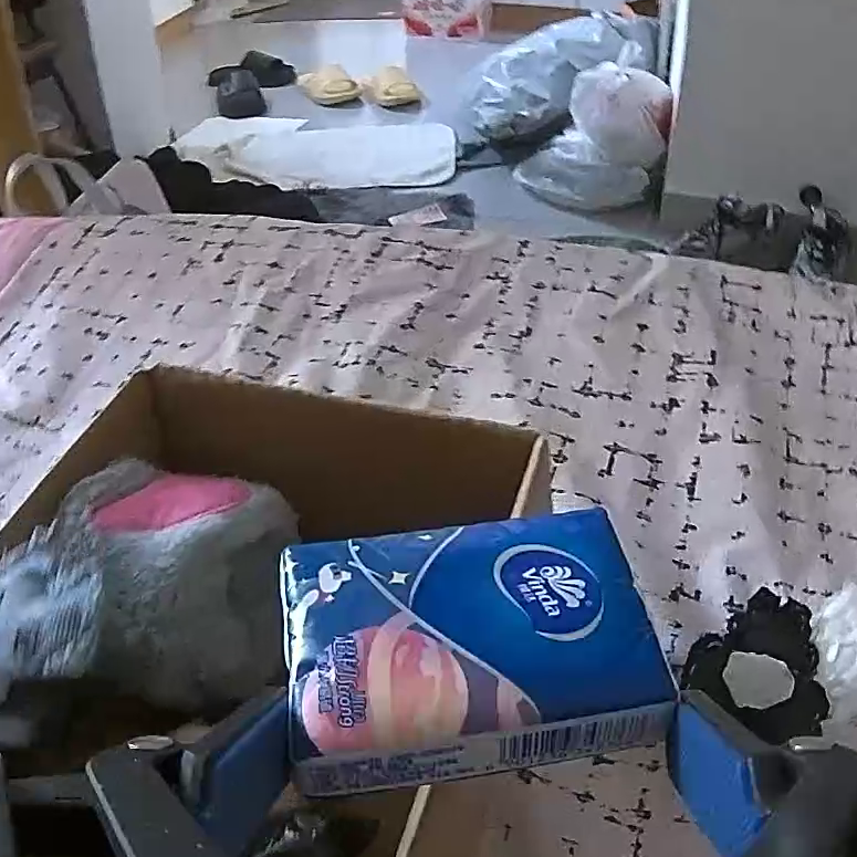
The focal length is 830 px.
which of the white plastic bag near column 623, row 107 and the box near column 450, row 471 does the camera see from farther away
Return JSON.
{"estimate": "white plastic bag"}
Edge to edge, how wide is the blue tissue pack (meters)? Roughly is fine. Return JSON.
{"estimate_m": 0.06}
